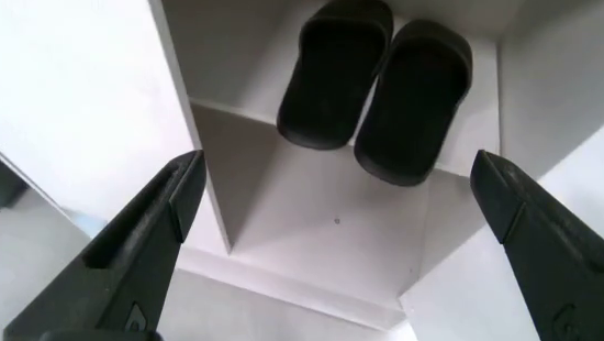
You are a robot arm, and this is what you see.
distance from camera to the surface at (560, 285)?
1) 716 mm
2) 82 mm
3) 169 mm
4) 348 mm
2

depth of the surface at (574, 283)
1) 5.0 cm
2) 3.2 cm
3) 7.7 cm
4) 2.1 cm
3

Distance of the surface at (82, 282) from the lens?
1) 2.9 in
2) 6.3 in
1

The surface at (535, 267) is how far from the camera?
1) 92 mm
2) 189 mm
1

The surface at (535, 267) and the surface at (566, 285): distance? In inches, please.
0.5 in

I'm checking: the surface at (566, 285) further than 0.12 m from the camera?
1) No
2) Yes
1

